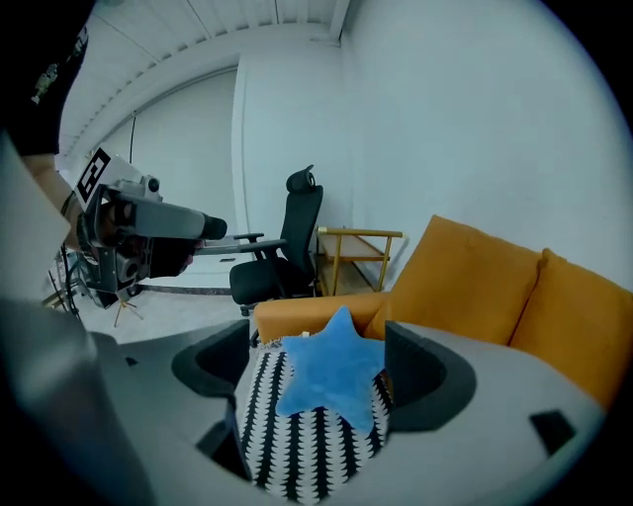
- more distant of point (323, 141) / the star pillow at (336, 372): Point (323, 141)
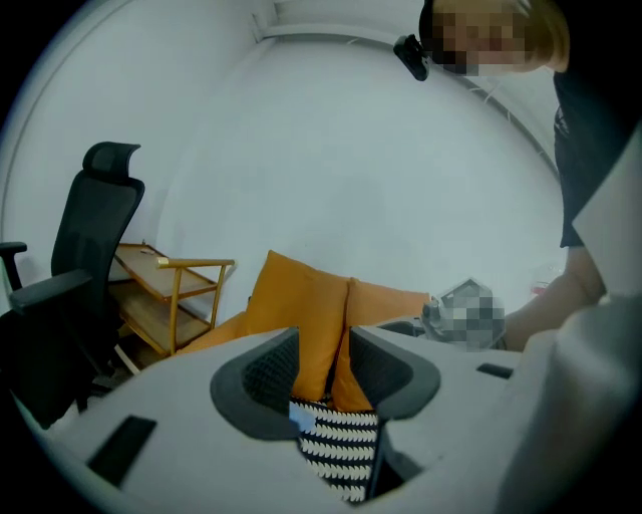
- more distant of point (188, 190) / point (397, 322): Point (188, 190)
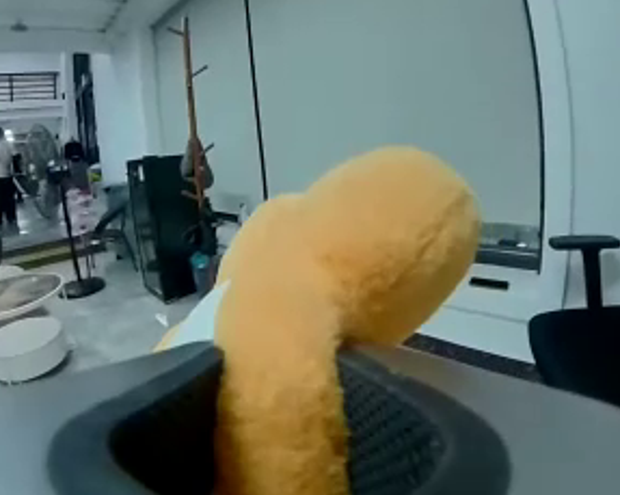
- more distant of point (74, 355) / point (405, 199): Point (74, 355)
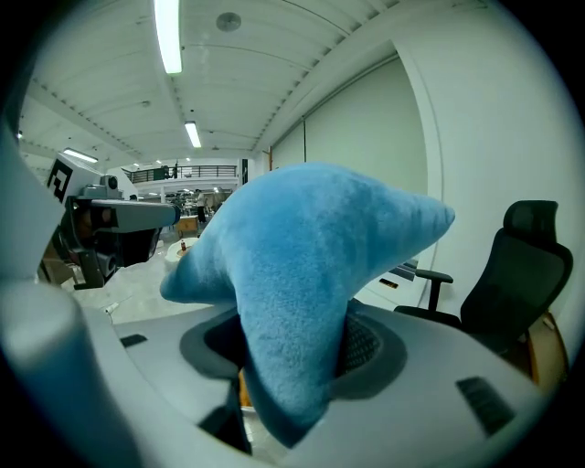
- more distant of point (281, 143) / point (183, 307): Point (281, 143)
